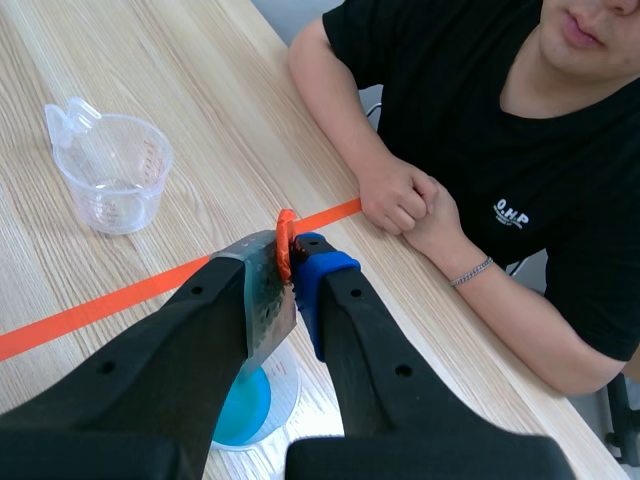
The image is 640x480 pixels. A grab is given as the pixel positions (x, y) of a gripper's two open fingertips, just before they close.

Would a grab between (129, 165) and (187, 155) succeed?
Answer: Yes

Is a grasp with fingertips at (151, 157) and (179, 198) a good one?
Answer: No

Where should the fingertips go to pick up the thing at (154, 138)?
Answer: [[57, 220], [100, 183]]

